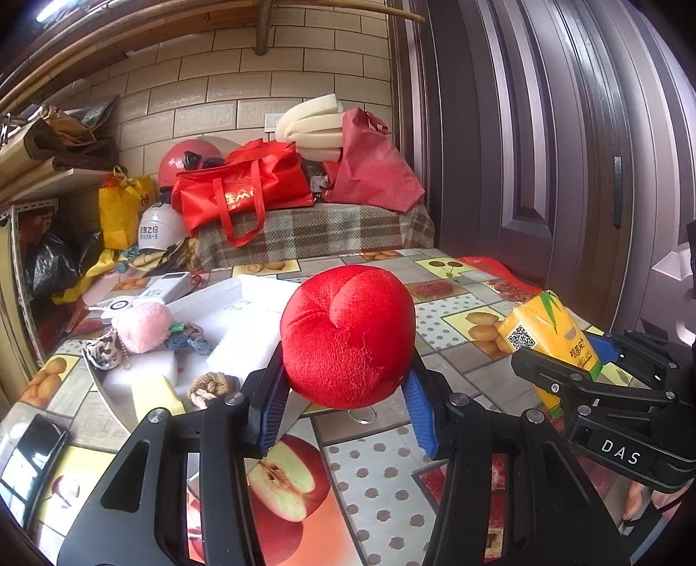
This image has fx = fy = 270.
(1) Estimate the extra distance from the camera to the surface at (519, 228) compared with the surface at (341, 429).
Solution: The surface at (519, 228) sits 507 millimeters further back.
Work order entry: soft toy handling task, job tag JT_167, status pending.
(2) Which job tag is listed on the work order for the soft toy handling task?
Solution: The job tag listed is JT_167.
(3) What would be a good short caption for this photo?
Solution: Red plush object above a cluttered table
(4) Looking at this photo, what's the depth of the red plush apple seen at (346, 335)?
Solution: 89 millimeters from the camera.
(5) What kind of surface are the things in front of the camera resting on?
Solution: A table with a patterned, food-print cover
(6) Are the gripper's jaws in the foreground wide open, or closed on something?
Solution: Closed on something
